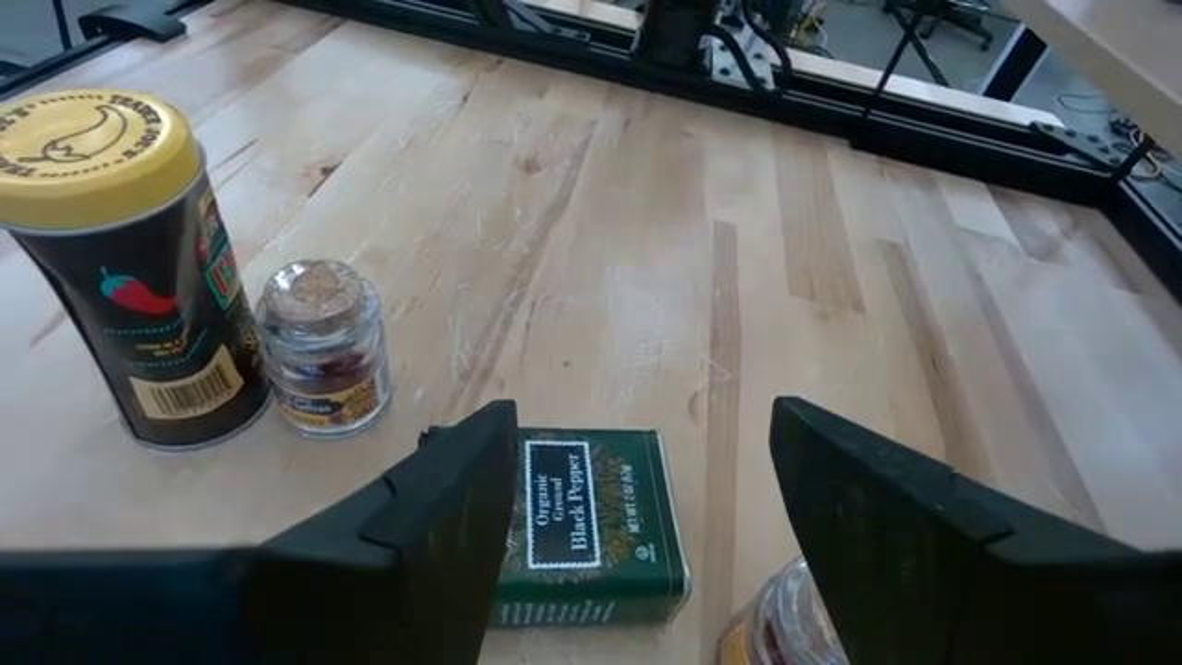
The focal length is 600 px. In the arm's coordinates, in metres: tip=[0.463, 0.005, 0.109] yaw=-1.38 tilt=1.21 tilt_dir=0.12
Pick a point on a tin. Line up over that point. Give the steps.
Tin: pixel (591, 521)
Spot straight below the gripper: (559, 658)
Offset right in the image ≈ 0.004 m
Offset up in the image ≈ 0.027 m
Image right, in the arm's axes = (cos(yaw), sin(yaw)) = (cos(-1.38), sin(-1.38)) = (0.190, -0.982)
Image up, in the arm's axes = (-sin(yaw), cos(yaw)) = (0.982, 0.190)
Move = offset right * image right + offset up * image up = 0.004 * (0.190, -0.982) + 0.027 * (0.982, 0.190) = (0.027, 0.001) m
New position = tip + move = (0.463, 0.005) + (0.027, 0.001) = (0.490, 0.006) m
Distance to move = sqrt(0.027^2 + 0.001^2) = 0.027 m
Already lined up (within 0.02 m)? 0.027 >= 0.02, so no
